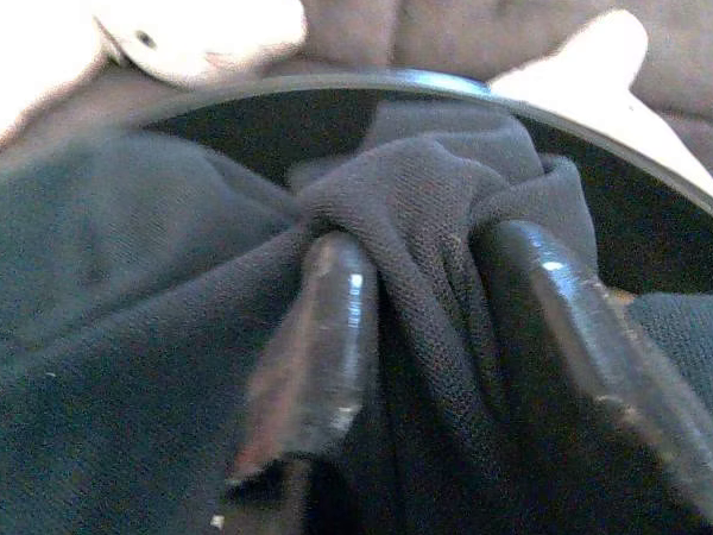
Relative to the camera, the point at [461, 461] sits at a depth of 73 mm.
The z-distance from the camera to the point at [152, 366] is 88 mm.
The 3D distance between the point at [498, 215] and the point at [368, 360] comes to 53 mm.
